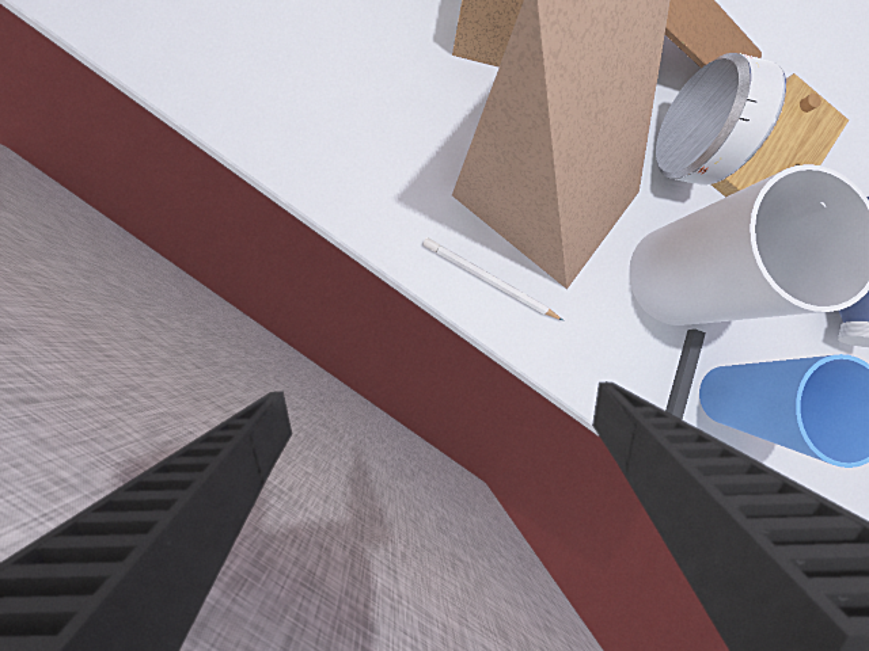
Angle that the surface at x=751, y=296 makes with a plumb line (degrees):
0
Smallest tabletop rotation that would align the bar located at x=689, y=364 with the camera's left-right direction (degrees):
70
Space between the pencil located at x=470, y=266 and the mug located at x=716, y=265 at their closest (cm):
6.9
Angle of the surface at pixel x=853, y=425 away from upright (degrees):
8
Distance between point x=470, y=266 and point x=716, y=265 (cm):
16.1
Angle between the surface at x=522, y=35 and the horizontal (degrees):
90
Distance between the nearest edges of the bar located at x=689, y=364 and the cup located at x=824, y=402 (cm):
1.4
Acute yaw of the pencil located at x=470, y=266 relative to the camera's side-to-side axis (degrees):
29
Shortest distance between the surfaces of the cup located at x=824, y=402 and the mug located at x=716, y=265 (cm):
3.2
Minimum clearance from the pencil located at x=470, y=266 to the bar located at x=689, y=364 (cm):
10.9
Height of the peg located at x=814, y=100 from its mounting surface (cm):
0.7
